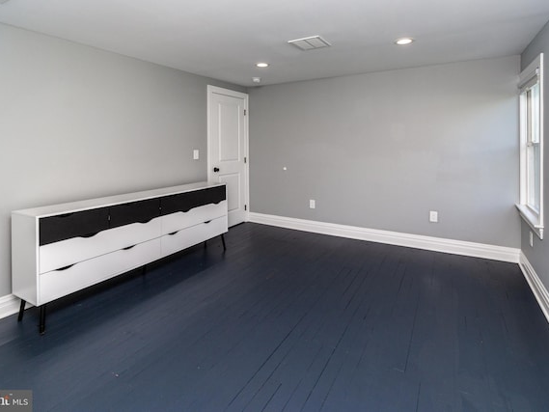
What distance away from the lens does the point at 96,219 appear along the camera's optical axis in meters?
2.59

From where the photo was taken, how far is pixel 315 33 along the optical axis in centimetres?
274

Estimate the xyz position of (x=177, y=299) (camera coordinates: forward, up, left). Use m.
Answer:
(2.78, -0.79, 0.82)

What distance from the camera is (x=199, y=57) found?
11.4 ft

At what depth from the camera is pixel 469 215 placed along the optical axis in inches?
152

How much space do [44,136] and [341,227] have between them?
3599mm

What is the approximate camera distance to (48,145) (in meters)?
2.76

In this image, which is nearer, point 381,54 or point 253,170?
point 381,54

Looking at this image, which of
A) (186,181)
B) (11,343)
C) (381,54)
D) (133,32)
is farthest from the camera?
(186,181)

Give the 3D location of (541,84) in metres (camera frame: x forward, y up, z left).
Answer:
(2.65, 0.97, -2.14)

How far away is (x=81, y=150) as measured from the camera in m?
3.02

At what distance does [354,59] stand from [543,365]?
3.08 meters

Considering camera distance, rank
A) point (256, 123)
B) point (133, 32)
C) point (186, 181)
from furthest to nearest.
1. point (256, 123)
2. point (186, 181)
3. point (133, 32)

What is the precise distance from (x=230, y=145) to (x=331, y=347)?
360 cm

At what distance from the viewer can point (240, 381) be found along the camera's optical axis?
1801 millimetres

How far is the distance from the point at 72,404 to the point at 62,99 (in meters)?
2.39

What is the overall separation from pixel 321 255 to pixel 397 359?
6.51ft

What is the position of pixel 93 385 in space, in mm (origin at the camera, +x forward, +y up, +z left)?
(1772, -961, 972)

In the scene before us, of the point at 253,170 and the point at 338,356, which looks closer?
the point at 338,356

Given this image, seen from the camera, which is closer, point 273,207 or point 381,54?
point 381,54

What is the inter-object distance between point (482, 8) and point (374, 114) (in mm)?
2042

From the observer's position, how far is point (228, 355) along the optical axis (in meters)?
2.03

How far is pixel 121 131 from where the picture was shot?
3.37 m
